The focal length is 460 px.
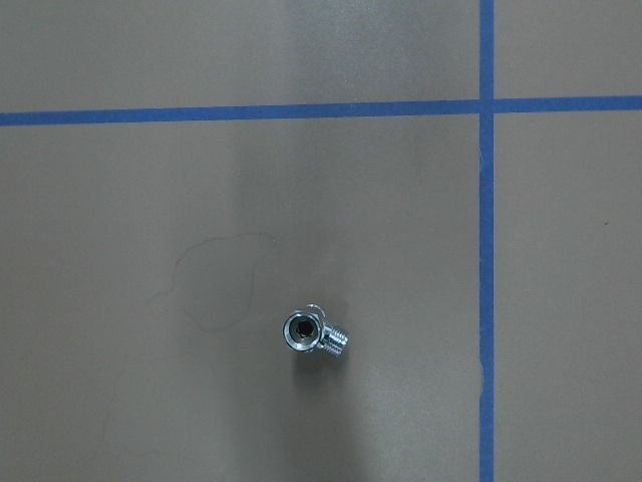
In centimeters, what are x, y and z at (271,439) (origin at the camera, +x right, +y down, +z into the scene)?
(-3.8, 15.0, 34.8)

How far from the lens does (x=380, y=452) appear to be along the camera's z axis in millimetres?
341

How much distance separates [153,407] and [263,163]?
0.205 m

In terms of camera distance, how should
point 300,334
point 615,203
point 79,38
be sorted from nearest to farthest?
point 300,334 → point 615,203 → point 79,38

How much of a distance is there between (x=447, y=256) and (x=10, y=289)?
1.113 feet

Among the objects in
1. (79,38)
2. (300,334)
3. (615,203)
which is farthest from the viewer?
(79,38)

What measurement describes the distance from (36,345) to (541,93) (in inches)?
16.78

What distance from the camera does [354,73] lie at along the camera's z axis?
1.124 ft

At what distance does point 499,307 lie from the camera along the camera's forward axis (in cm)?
33.5

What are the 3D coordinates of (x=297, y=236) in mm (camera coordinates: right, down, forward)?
(-18, -2, 346)

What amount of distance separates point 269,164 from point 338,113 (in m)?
0.064

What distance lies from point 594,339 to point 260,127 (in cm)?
28.8

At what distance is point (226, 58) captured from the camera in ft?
1.148

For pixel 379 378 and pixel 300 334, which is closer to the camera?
pixel 300 334

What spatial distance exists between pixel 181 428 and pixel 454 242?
24.9 cm

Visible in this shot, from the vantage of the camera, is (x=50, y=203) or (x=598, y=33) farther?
(x=50, y=203)

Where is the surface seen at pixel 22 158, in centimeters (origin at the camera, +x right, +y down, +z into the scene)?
(-23.5, -6.4, 36.2)

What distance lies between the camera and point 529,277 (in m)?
0.333

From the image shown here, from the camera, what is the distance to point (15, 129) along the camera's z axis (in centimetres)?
36.3

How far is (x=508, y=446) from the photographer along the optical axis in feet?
1.094

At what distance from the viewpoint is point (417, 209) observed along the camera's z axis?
339 mm

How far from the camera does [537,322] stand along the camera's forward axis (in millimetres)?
333
